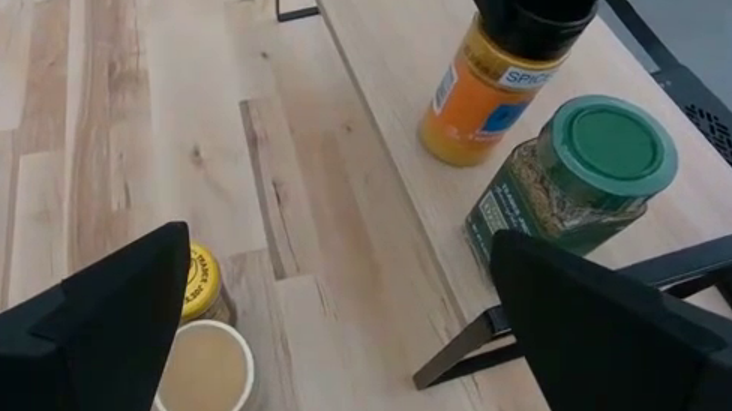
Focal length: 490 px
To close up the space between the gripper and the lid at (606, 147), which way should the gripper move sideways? Right
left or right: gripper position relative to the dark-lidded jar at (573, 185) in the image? Left
